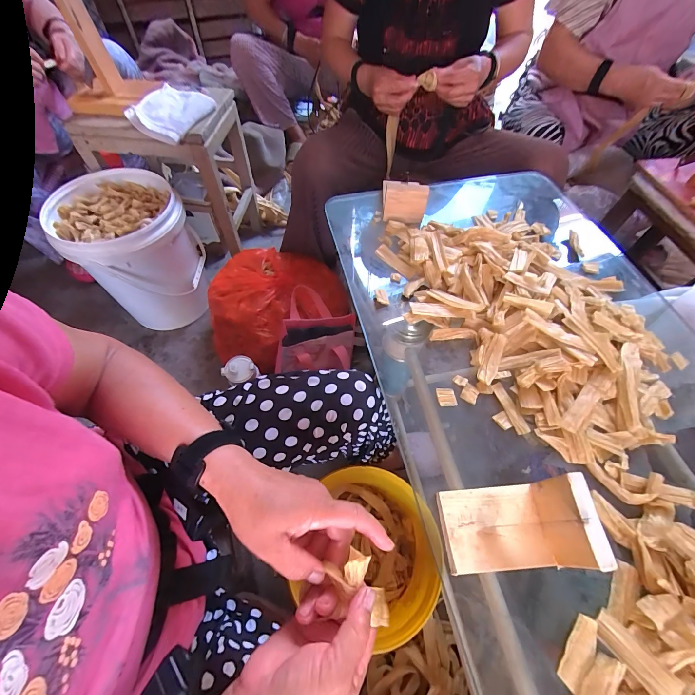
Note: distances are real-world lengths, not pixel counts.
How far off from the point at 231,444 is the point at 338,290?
61.5 centimetres

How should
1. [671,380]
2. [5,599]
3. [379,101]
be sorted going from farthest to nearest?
[379,101], [671,380], [5,599]

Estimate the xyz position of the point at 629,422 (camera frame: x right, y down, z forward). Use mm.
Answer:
(350, 93, 394)

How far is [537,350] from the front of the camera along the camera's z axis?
1.428ft

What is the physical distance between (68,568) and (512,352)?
0.495m

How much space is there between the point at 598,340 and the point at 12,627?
608 millimetres

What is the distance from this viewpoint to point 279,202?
130.7cm

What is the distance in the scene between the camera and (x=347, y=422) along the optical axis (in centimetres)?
41.0

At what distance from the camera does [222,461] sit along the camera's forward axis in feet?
0.928

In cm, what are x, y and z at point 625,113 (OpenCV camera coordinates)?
(79.2, -66.7, 90.7)

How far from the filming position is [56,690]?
185 millimetres

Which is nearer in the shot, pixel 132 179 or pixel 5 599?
pixel 5 599

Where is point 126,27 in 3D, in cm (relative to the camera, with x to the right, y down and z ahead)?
(-94.0, -136.2, 135.2)

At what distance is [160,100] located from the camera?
77.4 centimetres

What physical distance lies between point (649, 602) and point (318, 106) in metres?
1.822

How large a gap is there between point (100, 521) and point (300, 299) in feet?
2.067

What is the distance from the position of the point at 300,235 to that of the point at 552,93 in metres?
0.840

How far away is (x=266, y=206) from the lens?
1167mm

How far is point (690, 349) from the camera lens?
0.490 meters

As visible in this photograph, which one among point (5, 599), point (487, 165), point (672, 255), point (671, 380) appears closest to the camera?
point (5, 599)

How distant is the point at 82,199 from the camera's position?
75.9 cm

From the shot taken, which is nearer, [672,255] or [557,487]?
[557,487]

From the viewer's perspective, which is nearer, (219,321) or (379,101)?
(379,101)
